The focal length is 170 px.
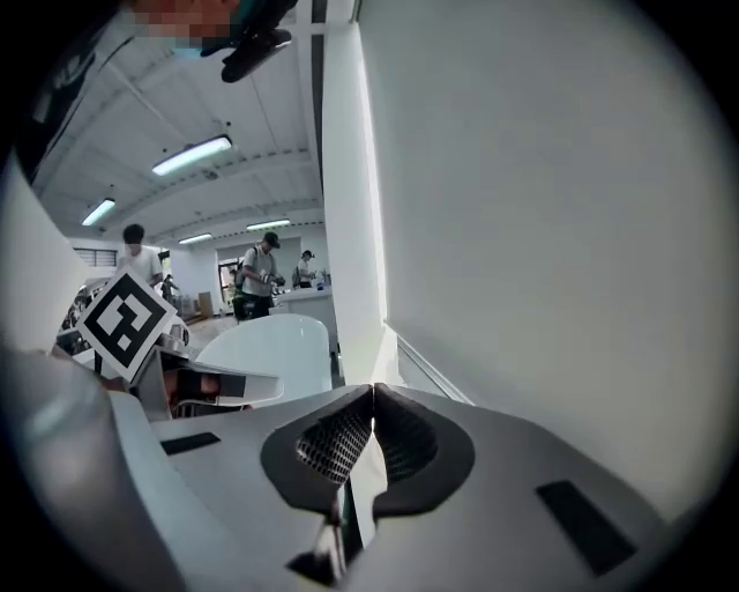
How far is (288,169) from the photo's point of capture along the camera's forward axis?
253.6 centimetres

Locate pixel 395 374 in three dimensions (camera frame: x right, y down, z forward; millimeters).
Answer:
(97, 292, 657)

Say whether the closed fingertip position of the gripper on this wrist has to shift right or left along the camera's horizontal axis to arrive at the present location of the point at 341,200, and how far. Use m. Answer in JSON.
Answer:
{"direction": "left", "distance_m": 0.088}

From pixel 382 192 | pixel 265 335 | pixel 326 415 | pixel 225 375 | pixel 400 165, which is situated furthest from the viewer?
pixel 265 335

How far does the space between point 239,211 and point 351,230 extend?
16.895 feet

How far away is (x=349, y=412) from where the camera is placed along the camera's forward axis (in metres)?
0.079

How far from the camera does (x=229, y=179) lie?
8.000 feet

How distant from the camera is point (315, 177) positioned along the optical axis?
2.956m

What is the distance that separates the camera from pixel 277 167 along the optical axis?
92.50 inches

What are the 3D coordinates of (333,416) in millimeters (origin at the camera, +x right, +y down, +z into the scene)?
(-17, 51, 68)

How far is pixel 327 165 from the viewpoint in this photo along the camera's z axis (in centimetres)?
48.9

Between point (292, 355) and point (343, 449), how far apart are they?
39.83 inches

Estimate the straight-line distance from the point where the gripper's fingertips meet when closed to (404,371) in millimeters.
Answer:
691

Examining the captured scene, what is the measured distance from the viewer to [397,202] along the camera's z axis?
1.311ft

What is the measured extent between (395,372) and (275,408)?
0.650 metres

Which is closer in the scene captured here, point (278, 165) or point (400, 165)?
point (400, 165)

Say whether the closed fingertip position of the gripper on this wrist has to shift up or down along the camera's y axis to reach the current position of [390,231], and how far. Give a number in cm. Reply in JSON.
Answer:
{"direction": "up", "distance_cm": 24.2}

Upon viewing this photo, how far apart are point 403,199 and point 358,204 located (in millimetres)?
218

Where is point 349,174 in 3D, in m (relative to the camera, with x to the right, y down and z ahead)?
(-0.071, -0.419, 0.509)

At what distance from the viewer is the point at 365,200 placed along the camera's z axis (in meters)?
0.536

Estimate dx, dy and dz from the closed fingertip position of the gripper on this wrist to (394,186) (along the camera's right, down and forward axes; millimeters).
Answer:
(67, -342, 295)

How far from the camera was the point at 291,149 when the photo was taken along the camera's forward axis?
7.195ft

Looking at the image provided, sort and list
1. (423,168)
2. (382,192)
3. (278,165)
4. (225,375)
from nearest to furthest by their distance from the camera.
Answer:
1. (225,375)
2. (423,168)
3. (382,192)
4. (278,165)

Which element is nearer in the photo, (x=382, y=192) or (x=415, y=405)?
(x=415, y=405)

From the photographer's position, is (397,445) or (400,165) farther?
(400,165)

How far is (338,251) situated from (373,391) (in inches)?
19.71

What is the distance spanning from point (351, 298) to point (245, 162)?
365.6 centimetres
